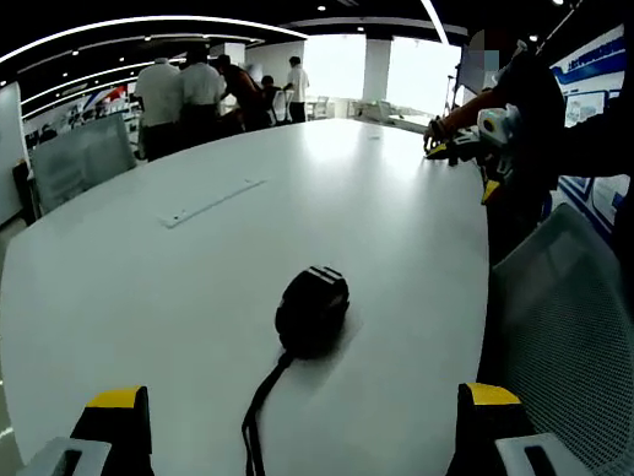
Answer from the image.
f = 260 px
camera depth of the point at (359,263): 40 cm
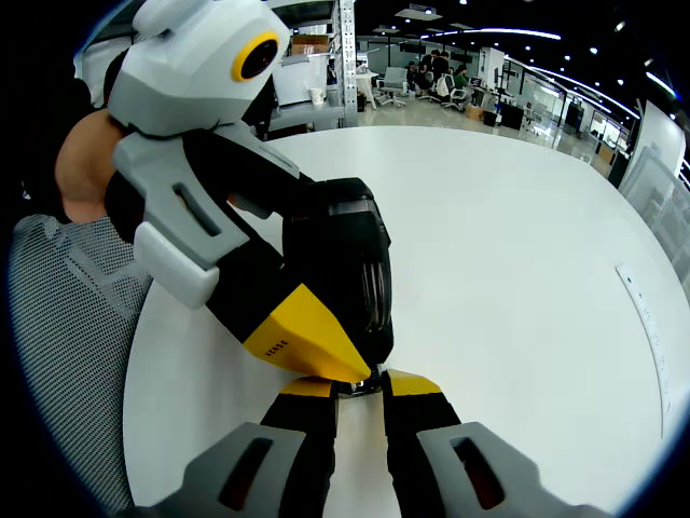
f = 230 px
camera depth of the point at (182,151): 7 cm
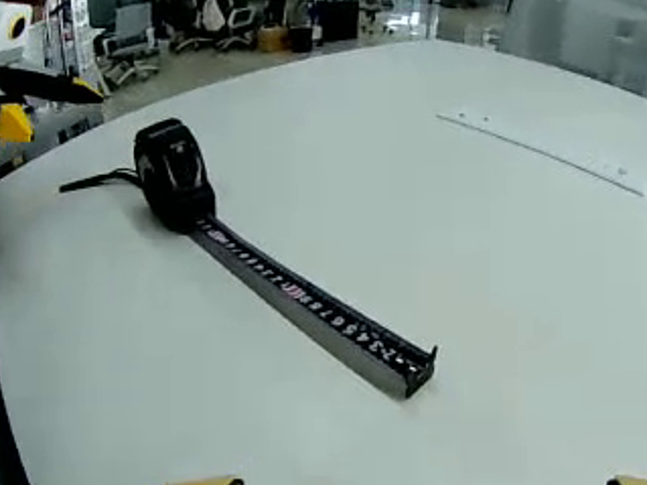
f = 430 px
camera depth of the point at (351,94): 68 cm
